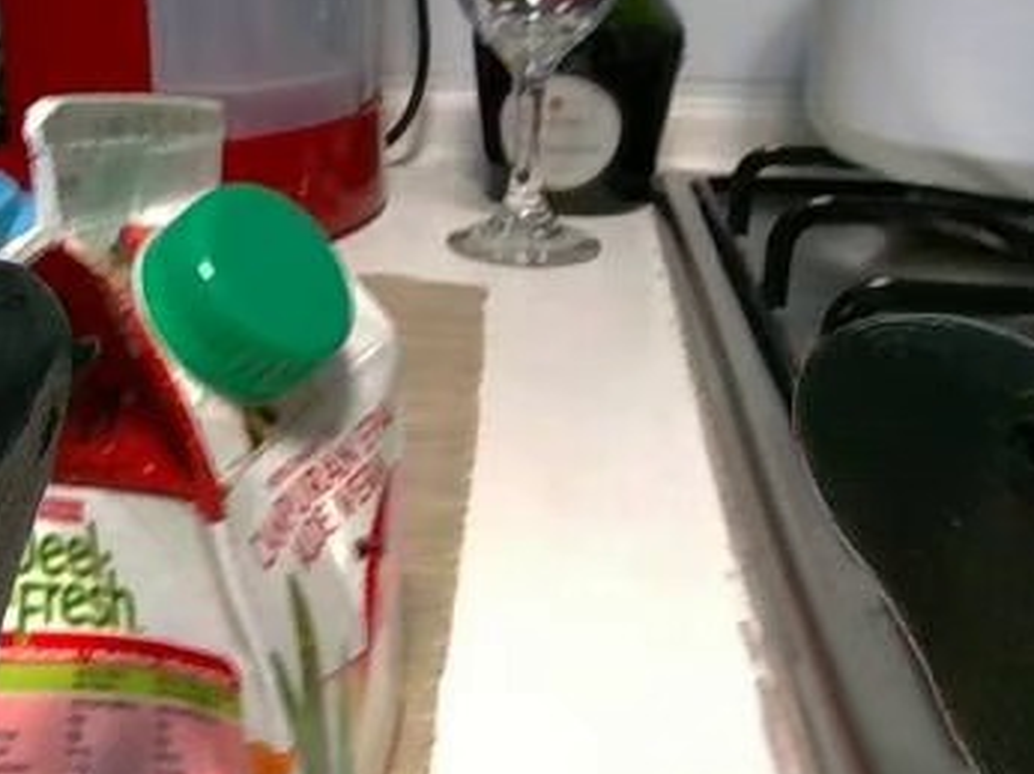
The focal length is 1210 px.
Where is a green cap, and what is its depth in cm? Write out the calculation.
Position in the image: (243, 279)
Endpoints: (179, 216), (316, 370)
Apparent size = sqrt((316 - 179)^2 + (370 - 216)^2) = 206 px
True size: about 2.6 cm
Distance = focal length * true size / apparent size = 1210 * 2.6 / 206 = 15.3 cm
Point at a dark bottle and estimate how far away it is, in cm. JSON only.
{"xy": [608, 100], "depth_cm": 52.4}
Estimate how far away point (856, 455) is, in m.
0.10
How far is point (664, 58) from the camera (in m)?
0.53
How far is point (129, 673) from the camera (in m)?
0.15
